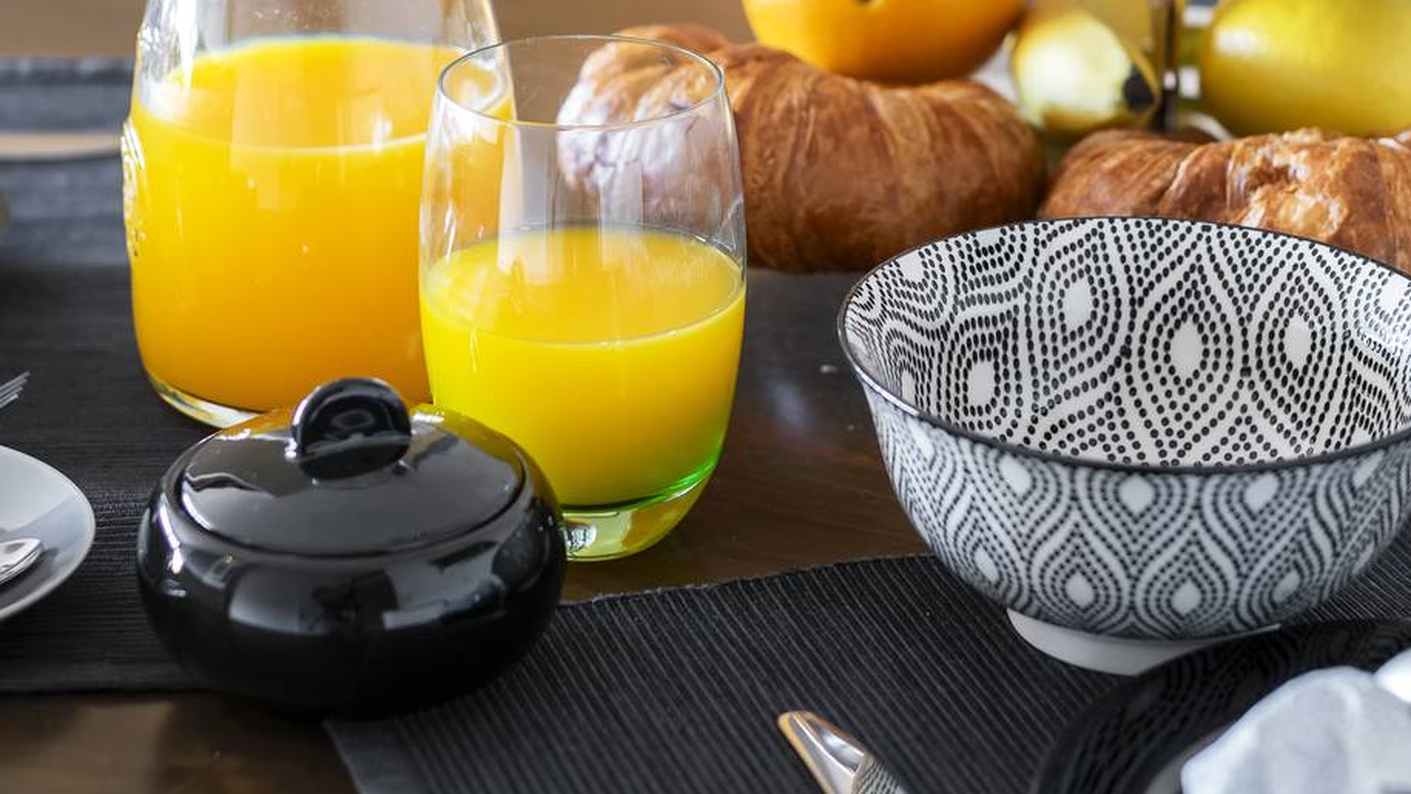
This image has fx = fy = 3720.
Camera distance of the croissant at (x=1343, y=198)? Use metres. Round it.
0.97 m
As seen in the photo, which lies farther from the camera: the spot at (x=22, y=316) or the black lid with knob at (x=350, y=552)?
the spot at (x=22, y=316)
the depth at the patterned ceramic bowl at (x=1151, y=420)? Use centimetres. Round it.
94 cm
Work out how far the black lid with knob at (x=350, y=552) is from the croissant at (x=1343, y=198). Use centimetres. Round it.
28 cm
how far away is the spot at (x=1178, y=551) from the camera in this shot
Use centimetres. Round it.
84 cm
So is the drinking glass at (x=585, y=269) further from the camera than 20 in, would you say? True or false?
true
